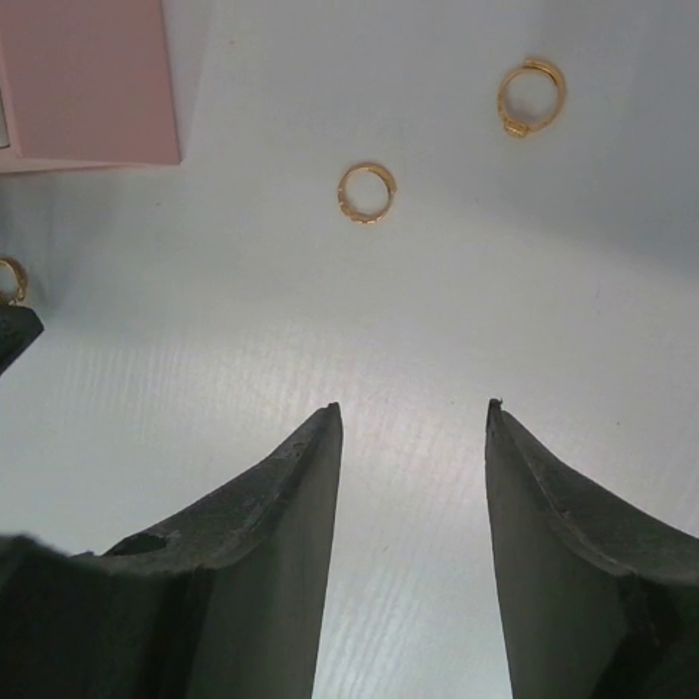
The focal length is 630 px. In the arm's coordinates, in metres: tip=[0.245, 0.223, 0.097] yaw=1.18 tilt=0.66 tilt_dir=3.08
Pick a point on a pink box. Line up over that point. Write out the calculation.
Pink box: at (80, 54)
Spot straight below the gripper: (472, 333)
Offset right in the image ≈ -0.116 m
Offset up in the image ≈ 0.093 m
Image right, in the arm's axes = (cos(yaw), sin(yaw)) = (cos(1.18), sin(1.18)) = (0.381, 0.925)
Image up, in the arm's axes = (-sin(yaw), cos(yaw)) = (-0.925, 0.381)
Move = offset right × image right + offset up × image up = -0.116 × (0.381, 0.925) + 0.093 × (-0.925, 0.381) = (-0.130, -0.072) m
Goal = tip + move = (0.245, 0.223) + (-0.130, -0.072) = (0.115, 0.151) m
Distance to move = √((-0.130)² + (-0.072)²) = 0.149 m
Lined up already (within 0.02 m)? 0.149 ≥ 0.02, so no
